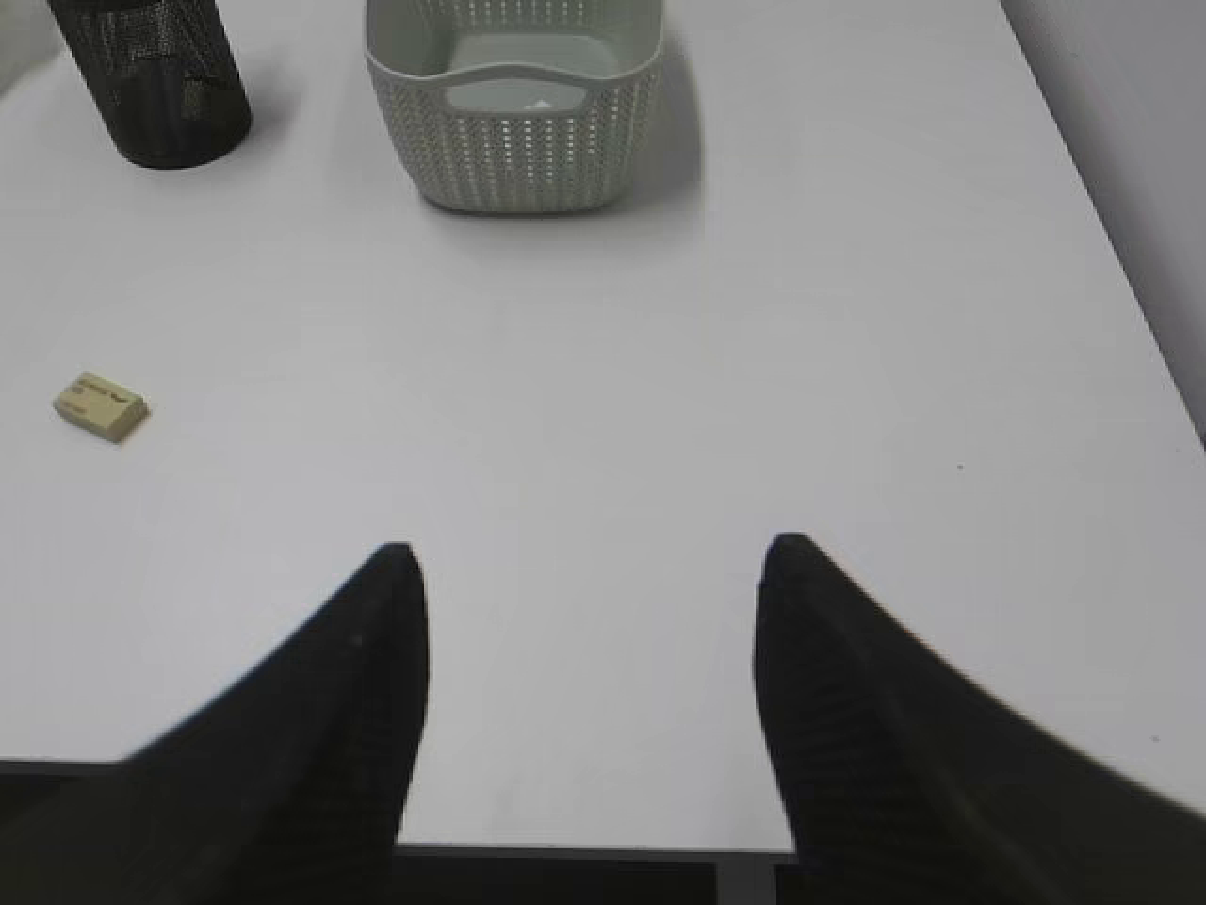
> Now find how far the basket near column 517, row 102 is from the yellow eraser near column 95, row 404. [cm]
23.2 cm
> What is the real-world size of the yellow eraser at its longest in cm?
3.5 cm
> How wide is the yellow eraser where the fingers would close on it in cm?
2.2 cm
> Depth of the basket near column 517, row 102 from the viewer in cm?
44.5 cm
